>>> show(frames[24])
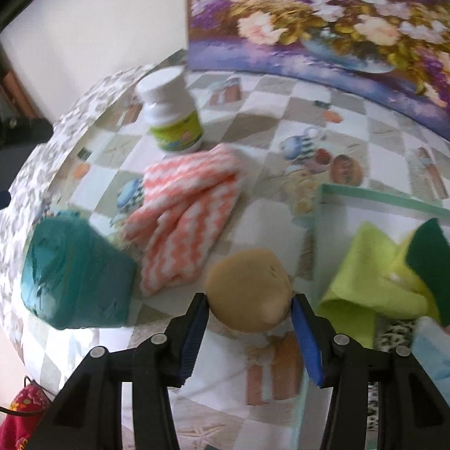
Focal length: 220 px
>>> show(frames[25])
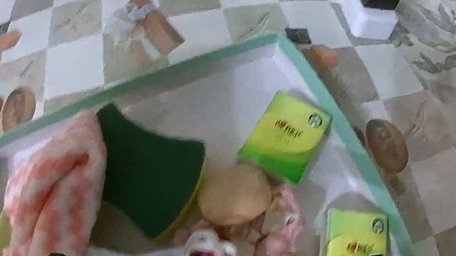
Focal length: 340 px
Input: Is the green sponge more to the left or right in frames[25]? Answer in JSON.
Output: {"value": "left"}
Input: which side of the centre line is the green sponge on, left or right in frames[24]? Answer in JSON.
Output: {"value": "right"}
